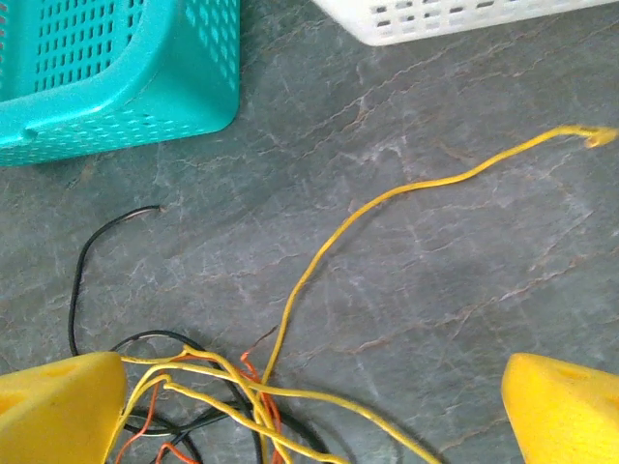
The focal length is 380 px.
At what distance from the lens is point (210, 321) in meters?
0.216

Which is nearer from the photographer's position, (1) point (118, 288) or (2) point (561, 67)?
(2) point (561, 67)

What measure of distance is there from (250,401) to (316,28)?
212mm

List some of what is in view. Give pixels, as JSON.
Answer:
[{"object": "long yellow strand", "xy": [384, 195]}]

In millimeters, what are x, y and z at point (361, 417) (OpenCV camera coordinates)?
(23, 92, 183)

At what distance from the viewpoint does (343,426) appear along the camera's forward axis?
0.185m

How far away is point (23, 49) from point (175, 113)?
21.7 cm

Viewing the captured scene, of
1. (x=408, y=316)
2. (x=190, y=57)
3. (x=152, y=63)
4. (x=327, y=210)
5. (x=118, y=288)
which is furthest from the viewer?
(x=118, y=288)

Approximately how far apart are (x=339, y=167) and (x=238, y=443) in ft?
0.516

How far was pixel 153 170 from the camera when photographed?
0.800 feet

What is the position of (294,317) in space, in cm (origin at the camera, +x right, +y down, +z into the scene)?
(-1.0, 4.7, 20.0)

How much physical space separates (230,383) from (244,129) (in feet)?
0.474

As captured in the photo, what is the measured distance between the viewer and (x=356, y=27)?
17.3 centimetres

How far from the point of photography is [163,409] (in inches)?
8.60

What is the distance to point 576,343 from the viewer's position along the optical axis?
0.159 metres

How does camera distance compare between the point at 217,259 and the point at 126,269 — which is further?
the point at 126,269

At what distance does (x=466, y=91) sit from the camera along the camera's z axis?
0.187 metres

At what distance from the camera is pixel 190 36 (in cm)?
15.4
